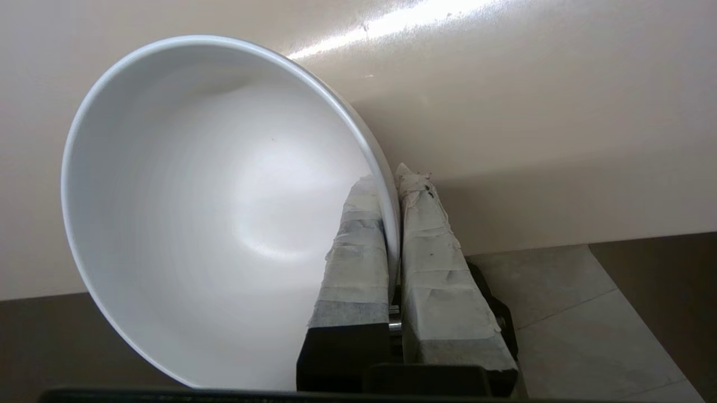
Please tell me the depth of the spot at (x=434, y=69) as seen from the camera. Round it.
0.18 m
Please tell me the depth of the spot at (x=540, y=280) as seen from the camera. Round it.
1.10 m
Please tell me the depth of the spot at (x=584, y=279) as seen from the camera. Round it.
1.06 m
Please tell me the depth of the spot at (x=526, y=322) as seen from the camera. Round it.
1.15 m
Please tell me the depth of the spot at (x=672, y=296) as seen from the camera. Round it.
0.52 m
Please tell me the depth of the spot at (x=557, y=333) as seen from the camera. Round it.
1.13 m
